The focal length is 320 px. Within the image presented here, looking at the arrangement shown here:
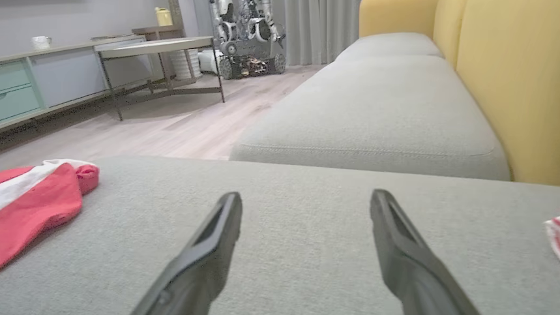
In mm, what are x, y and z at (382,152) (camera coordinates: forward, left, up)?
(583, -189, 8)

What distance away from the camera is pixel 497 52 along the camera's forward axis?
737mm

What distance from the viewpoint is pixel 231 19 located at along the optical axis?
11.964 feet

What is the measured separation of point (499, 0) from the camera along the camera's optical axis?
789 millimetres

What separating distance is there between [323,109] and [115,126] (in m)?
1.849

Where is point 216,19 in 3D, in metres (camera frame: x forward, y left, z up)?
(3.624, 0.688, 1.500)

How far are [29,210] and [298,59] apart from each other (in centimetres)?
372.4

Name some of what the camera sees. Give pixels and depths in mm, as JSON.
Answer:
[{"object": "grey sofa seat", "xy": [378, 104], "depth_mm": 724}]

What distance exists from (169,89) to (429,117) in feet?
8.707

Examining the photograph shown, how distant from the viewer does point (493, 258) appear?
0.795 feet

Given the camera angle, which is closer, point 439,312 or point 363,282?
point 439,312

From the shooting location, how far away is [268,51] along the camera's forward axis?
3.444 m

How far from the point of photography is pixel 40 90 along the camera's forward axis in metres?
2.080

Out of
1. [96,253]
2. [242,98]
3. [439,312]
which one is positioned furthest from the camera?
[242,98]

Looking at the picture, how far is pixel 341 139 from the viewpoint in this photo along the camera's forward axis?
62.6 cm

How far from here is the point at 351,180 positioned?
406 mm

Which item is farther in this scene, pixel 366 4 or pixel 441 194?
pixel 366 4

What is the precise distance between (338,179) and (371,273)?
18.0 centimetres
